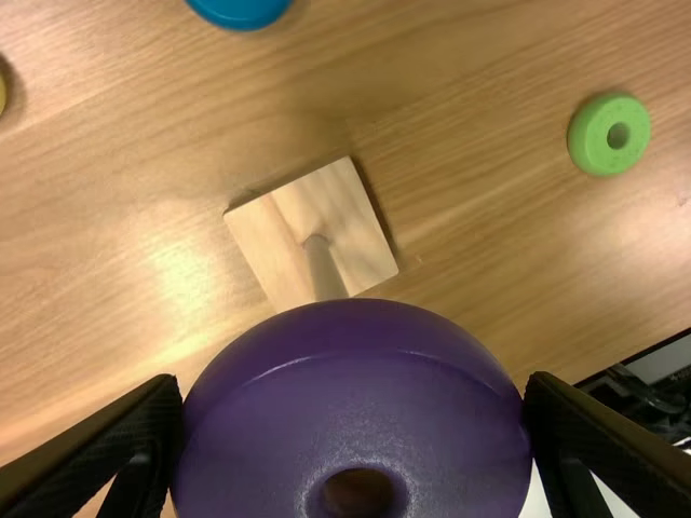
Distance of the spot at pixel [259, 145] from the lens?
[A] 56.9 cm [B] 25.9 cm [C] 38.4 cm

B

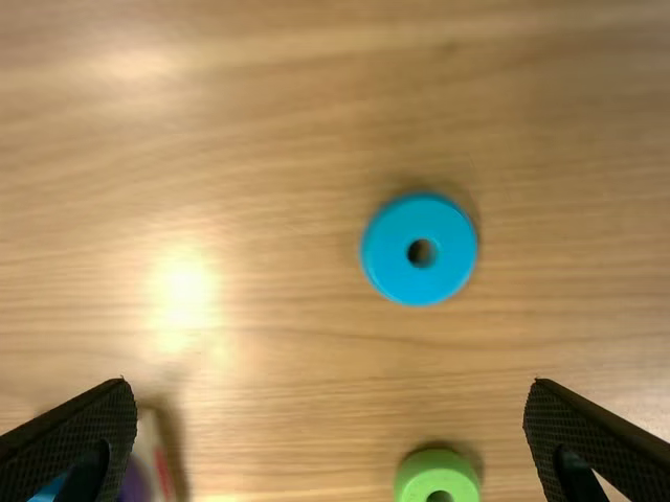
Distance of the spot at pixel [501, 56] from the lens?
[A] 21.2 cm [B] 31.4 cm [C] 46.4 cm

A

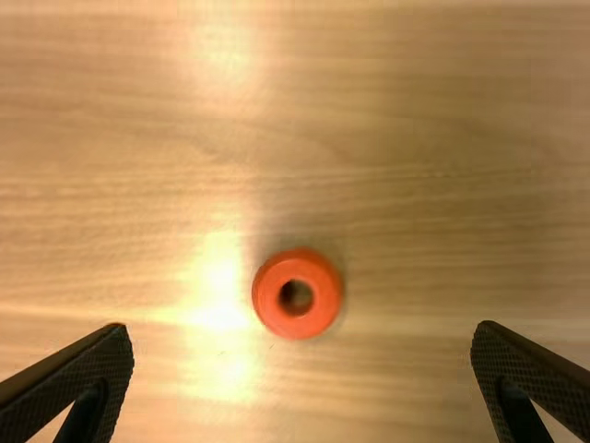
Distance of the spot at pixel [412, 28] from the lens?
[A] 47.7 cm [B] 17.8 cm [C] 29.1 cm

B

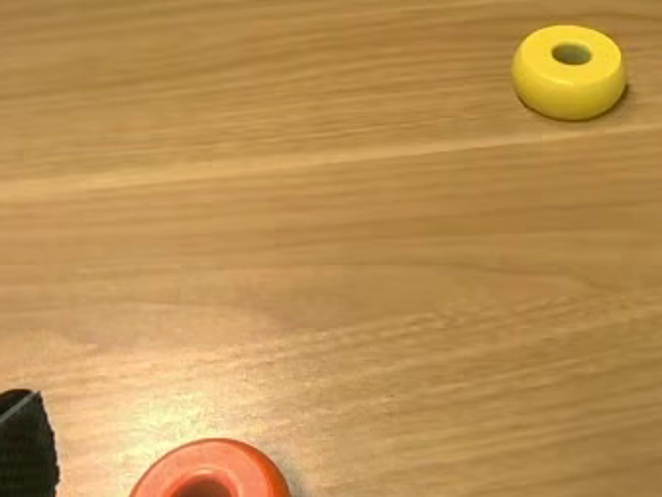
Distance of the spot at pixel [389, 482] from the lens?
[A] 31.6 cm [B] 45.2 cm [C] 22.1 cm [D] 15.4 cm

C

